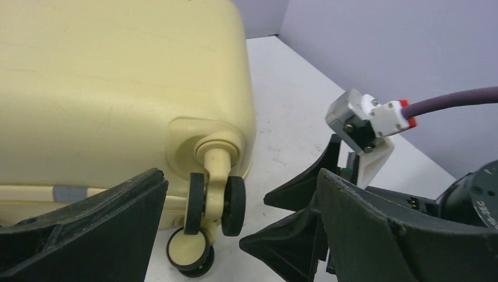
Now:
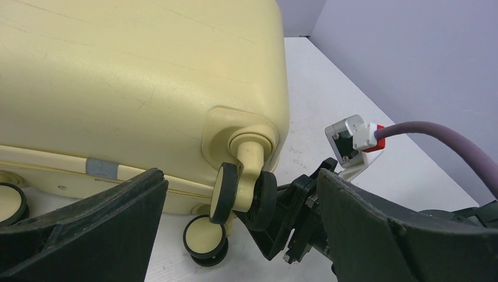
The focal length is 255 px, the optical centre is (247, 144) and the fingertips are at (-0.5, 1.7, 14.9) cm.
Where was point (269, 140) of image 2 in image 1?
[234, 145]
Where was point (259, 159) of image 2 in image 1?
[225, 165]
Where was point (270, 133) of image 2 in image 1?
[234, 138]
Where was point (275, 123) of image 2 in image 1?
[238, 128]
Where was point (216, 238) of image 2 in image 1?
[200, 247]
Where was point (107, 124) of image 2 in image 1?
[67, 149]
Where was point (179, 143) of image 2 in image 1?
[144, 159]
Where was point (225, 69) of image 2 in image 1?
[183, 80]
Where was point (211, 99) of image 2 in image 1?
[170, 111]
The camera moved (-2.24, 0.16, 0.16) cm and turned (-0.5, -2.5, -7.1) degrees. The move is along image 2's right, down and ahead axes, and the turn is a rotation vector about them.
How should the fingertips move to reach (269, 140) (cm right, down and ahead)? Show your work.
Match in image 1: (234, 145)
Lens distortion: small
Corrected for the turn = (234, 145) rotated by (0.5, 2.5, 7.1) degrees = (245, 142)
Disparity in x = 245 - 269 = -24 px
Pixels from centre = 245 - 247 = -2 px
Depth = (focal length * move right - pixels from centre * move ahead) / disparity = (255 * (-2.24) - (-2) * 0.16) / (-24) = (-571.2 - (-0.32)) / (-24) = -570.88 / (-24) = 23.8 cm
Right of the camera = (x - centre x) * depth / focal length = (269 - 247) * 23.8 / 255 = 2.1 cm
Down from the camera = (y - centre y) * depth / focal length = (140 - 144) * 23.8 / 255 = -0.4 cm
Offset = (right, down, depth) - fingertips = (2.1, -0.4, 23.8) - (-0.5, 1.7, 14.9) = (2.6, -2.1, 8.9) cm
If I closed now, would that point be between the fingertips? no
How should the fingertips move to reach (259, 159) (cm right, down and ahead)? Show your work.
Match in image 1: (225, 165)
Lens distortion: small
Corrected for the turn = (225, 165) rotated by (0.5, 2.5, 7.1) degrees = (234, 161)
Disparity in x = 234 - 259 = -25 px
Pixels from centre = 234 - 247 = -13 px
Depth = (focal length * move right - pixels from centre * move ahead) / disparity = (255 * (-2.24) - (-13) * 0.16) / (-25) = (-571.2 - (-2.08)) / (-25) = -569.12 / (-25) = 22.8 cm
Right of the camera = (x - centre x) * depth / focal length = (259 - 247) * 22.8 / 255 = 1.1 cm
Down from the camera = (y - centre y) * depth / focal length = (159 - 144) * 22.8 / 255 = 1.3 cm
Offset = (right, down, depth) - fingertips = (1.1, 1.3, 22.8) - (-0.5, 1.7, 14.9) = (1.6, -0.4, 7.9) cm
If I closed now, would that point be between the fingertips? no
